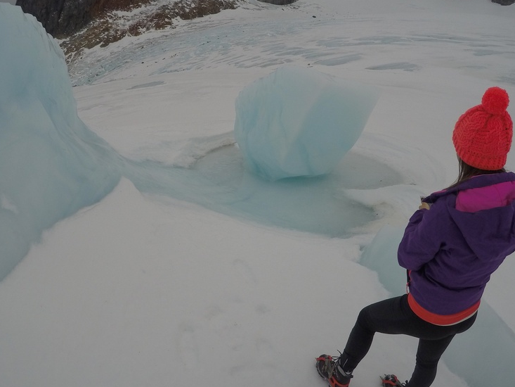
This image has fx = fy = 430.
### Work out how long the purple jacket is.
approximately 0.62 m

